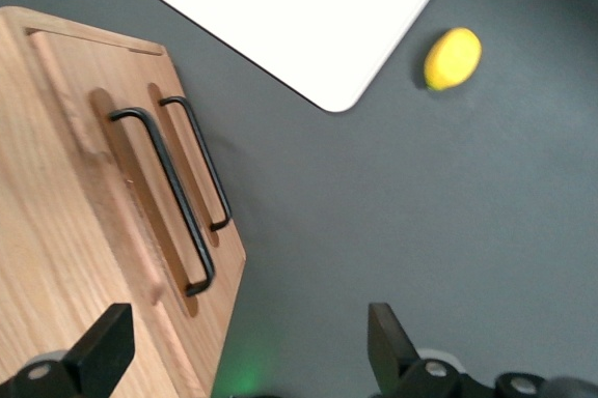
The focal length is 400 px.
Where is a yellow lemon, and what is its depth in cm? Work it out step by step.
Location: (452, 59)
Edges: (434, 43), (468, 77)
Span in pixels = sqrt((468 - 434)^2 + (77 - 43)^2) = 48 px
True span: about 6.2 cm
Depth = focal length * true span / span in pixels = 400 * 6.2 / 48 = 51.7 cm
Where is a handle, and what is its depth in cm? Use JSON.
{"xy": [138, 113], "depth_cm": 31.1}
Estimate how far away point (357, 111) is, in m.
0.571
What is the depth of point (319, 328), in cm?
66.1
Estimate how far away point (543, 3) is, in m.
0.522
